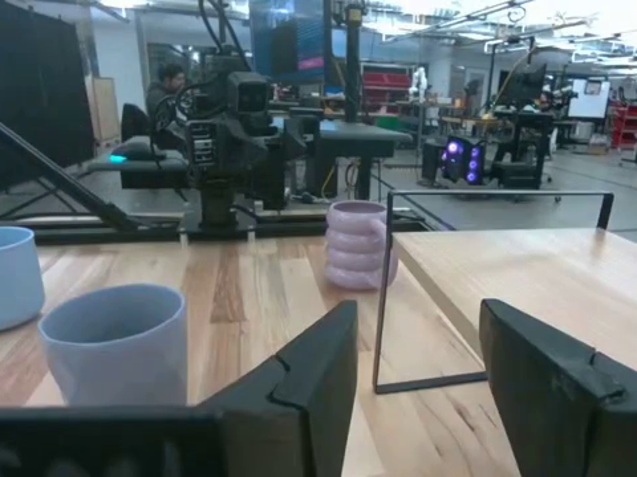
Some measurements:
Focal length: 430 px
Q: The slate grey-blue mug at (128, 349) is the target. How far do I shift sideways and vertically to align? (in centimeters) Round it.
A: Left: 17cm, then down: 10cm.
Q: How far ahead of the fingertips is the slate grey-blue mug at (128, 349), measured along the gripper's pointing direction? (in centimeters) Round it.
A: ~13cm.
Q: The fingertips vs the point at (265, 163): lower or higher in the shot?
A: Lower.
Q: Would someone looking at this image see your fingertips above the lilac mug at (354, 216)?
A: No.
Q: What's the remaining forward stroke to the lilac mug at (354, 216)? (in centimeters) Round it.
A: ~42cm.
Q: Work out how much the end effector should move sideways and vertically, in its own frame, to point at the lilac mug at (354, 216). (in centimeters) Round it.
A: Left: 4cm, then down: 10cm.
